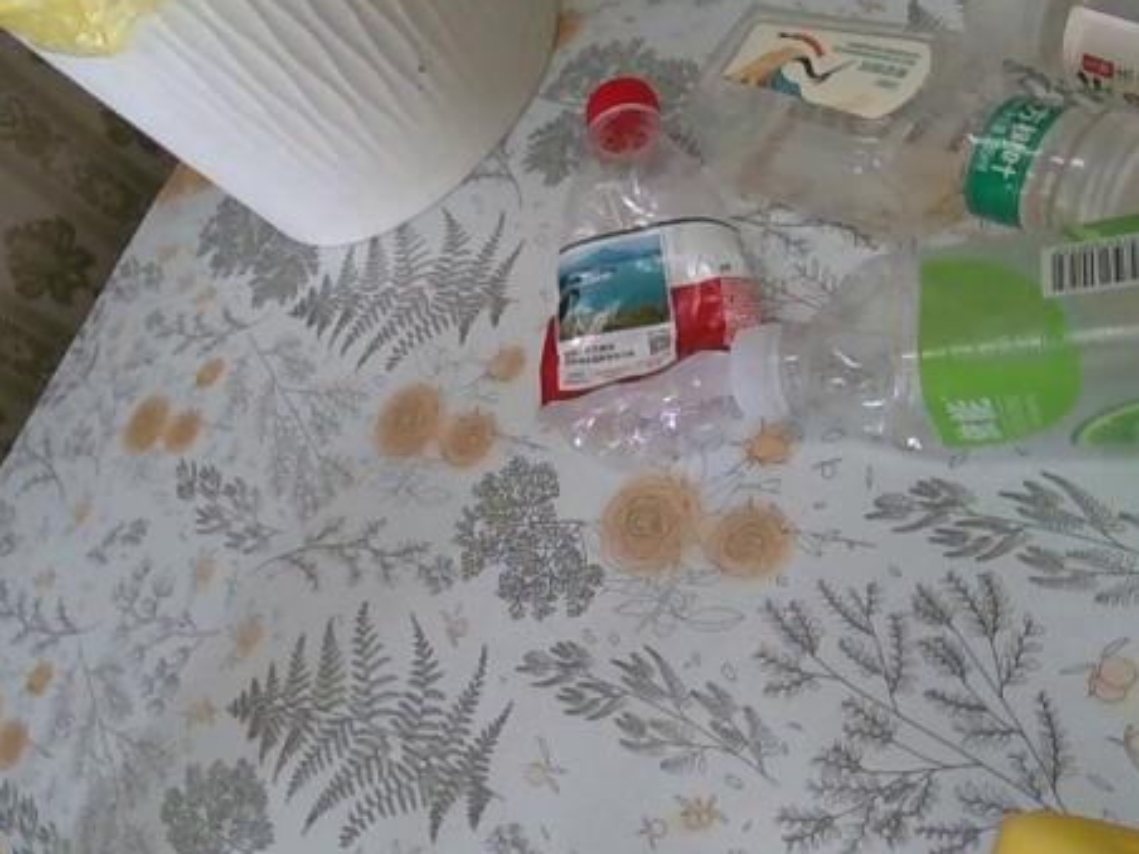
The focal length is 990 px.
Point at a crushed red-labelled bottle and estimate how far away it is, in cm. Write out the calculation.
Pixel: (656, 283)
Edges: (630, 465), (680, 149)
Apparent size = √((680 - 630)² + (465 - 149)²) = 320 px
Real size ≈ 13.3 cm
Distance from the camera = focal length × real size / apparent size = 990 × 13.3 / 320 = 41.1 cm
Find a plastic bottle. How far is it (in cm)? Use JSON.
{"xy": [1130, 331], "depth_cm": 25.7}
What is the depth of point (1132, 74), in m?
0.308
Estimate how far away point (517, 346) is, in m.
0.459
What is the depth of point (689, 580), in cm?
36.3
